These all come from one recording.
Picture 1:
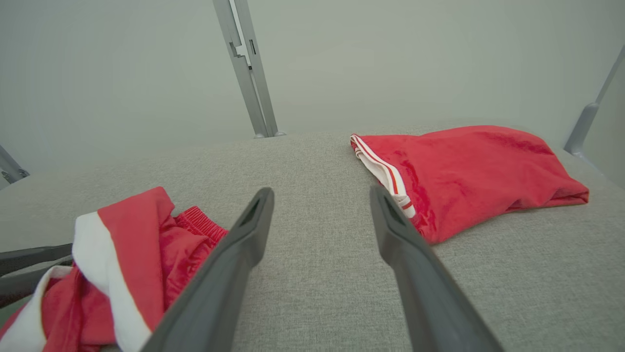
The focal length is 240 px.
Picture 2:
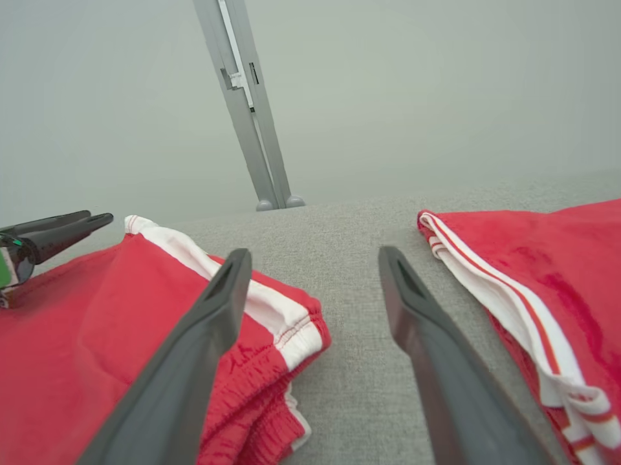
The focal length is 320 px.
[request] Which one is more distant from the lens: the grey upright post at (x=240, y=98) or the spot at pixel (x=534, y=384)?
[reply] grey upright post at (x=240, y=98)
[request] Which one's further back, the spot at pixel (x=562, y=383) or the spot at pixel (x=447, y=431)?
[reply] spot at pixel (x=562, y=383)
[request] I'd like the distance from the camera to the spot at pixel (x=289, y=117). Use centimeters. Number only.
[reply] 58.8
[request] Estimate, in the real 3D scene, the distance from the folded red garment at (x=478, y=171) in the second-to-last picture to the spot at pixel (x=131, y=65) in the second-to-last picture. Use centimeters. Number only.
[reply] 84.8
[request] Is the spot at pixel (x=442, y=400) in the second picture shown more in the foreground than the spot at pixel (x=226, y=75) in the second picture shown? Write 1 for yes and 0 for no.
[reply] 1
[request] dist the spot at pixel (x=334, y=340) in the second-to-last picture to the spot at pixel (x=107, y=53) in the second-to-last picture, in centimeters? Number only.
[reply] 87.1
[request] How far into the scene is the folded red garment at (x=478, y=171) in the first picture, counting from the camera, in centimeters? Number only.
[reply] 25.1
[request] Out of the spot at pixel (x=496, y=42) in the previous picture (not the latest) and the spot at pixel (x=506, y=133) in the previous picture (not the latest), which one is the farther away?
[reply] spot at pixel (x=496, y=42) in the previous picture (not the latest)
